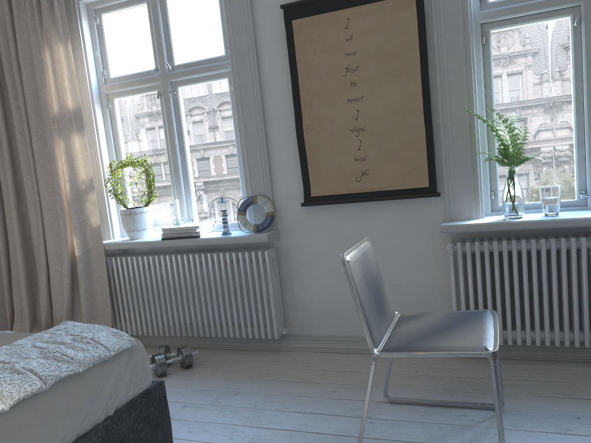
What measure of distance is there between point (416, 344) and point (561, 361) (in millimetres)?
1226

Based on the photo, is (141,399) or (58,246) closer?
(141,399)

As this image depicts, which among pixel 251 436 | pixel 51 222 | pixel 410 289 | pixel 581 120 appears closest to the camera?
pixel 251 436

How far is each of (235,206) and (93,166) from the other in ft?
3.44

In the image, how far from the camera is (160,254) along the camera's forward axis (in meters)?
3.33

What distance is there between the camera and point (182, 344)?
3.45 m

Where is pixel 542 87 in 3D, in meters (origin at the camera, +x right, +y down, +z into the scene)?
(1.26, -0.73, 2.61)

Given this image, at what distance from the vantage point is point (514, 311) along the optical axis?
2.71 m

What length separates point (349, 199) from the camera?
289 centimetres

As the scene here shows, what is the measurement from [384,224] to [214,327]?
1256 mm

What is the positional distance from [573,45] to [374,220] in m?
1.31

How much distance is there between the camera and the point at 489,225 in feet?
8.24

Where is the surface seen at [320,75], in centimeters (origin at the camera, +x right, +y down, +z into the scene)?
(14, -86, 284)

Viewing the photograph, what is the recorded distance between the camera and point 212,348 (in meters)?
3.36

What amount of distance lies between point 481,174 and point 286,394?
1510 millimetres

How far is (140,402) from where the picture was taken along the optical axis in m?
1.95

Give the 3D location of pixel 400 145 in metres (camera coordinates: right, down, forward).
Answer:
(0.56, -0.46, 2.75)

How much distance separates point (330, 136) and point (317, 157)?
15cm

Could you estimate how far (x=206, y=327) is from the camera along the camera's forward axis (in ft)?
10.6

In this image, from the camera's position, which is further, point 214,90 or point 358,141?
point 214,90

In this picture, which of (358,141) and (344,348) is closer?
(358,141)

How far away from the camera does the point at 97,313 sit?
346 cm

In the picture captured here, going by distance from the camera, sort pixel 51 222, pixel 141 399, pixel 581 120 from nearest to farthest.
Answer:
pixel 141 399
pixel 581 120
pixel 51 222
